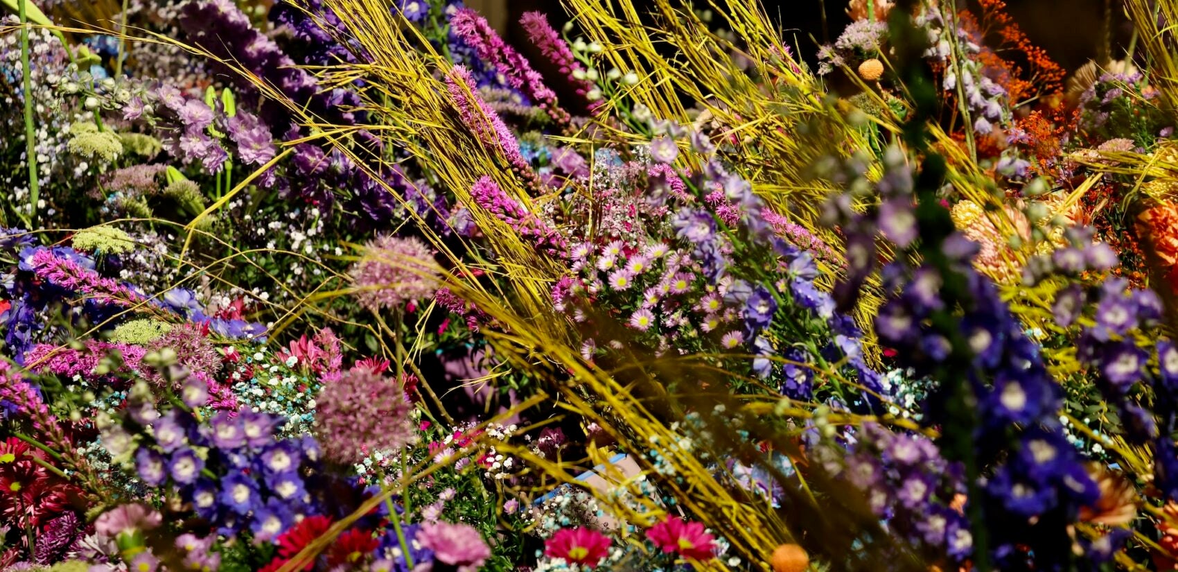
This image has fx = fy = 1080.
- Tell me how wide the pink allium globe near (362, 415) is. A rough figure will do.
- 7 centimeters.
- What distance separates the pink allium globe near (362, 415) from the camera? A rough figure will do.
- 79 centimeters.
